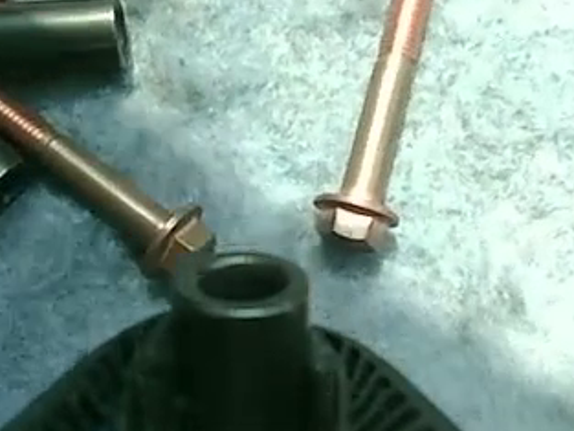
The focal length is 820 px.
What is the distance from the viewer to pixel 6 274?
0.196 metres

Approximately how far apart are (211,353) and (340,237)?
0.081 metres

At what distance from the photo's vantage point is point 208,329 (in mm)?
109

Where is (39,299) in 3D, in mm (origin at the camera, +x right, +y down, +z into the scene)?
(-58, 20, 196)

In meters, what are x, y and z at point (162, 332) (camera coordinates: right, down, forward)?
(-0.018, 0.017, 0.121)

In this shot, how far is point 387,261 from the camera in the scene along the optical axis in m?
0.197

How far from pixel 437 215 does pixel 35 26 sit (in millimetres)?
104

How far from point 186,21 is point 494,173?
0.085 metres

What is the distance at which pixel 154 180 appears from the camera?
0.199m

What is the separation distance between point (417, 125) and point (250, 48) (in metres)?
0.045

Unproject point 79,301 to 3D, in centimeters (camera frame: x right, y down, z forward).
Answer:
(-4.9, 2.0, 19.6)

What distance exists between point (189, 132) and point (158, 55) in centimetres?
2.1

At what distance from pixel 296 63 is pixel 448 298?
68 millimetres

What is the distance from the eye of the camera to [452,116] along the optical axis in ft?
0.663

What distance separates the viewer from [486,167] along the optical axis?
200mm

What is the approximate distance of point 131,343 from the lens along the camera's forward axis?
118mm

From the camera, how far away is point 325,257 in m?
0.197

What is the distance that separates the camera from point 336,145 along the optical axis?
0.201 metres
